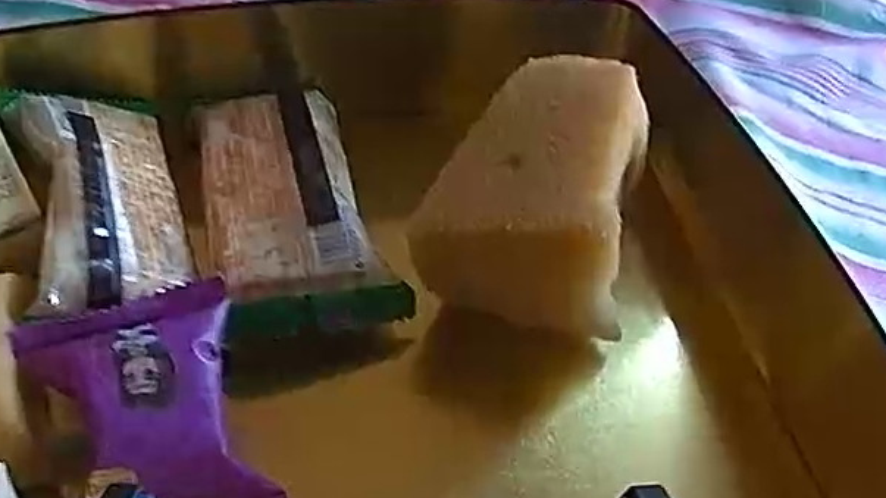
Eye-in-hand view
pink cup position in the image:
Pink cup not visible
lens-to-gold tin tray at x=830, y=322 distance:
9.1 inches
purple packet pixel:
x=155, y=395
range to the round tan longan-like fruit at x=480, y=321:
No round tan longan-like fruit visible
larger sponge pixel:
x=529, y=197
